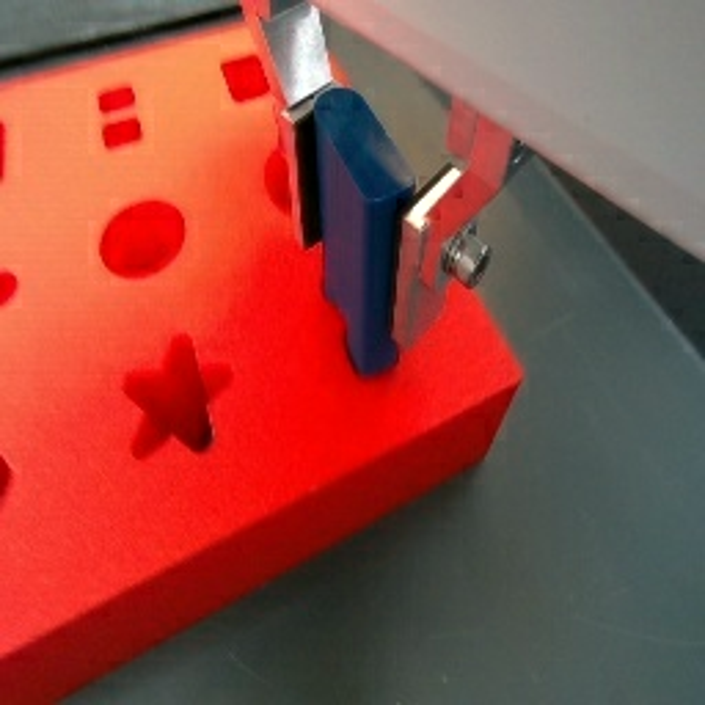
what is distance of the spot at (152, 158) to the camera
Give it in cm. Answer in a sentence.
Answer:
Measured from the camera, the spot at (152, 158) is 20.6 centimeters away.
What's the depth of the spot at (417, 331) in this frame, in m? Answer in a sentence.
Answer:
The z-distance from the camera to the spot at (417, 331) is 0.140 meters.
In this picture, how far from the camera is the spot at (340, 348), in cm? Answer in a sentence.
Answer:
The depth of the spot at (340, 348) is 15.9 centimeters.
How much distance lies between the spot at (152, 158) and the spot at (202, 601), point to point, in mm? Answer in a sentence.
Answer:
Taking depth into account, the spot at (152, 158) and the spot at (202, 601) are 153 millimeters apart.
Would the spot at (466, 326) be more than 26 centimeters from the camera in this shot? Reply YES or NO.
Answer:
NO.
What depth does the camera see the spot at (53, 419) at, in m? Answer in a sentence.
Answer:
The spot at (53, 419) appears at a camera distance of 0.145 meters.
